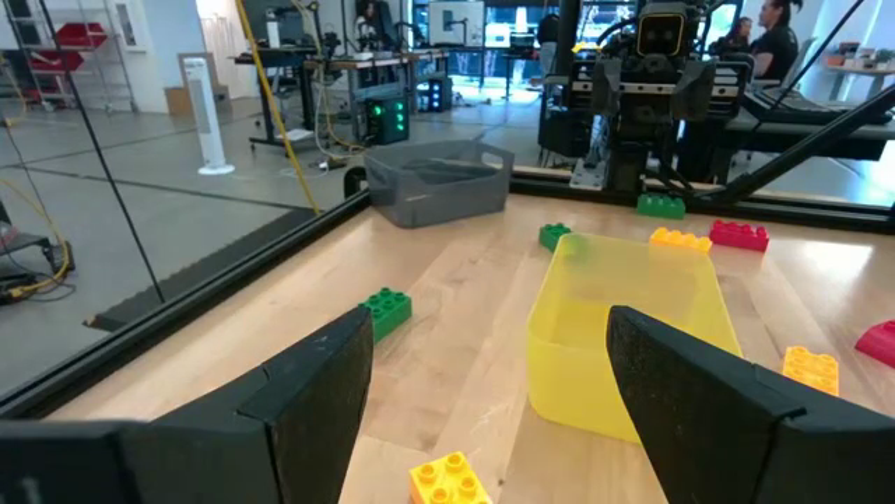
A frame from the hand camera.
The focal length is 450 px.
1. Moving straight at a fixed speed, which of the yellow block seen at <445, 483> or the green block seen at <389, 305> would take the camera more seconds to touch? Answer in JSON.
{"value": "the green block"}
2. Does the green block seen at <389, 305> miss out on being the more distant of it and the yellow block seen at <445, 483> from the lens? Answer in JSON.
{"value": "no"}
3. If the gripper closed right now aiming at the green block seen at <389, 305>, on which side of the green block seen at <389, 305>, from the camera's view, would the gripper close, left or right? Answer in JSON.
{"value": "right"}
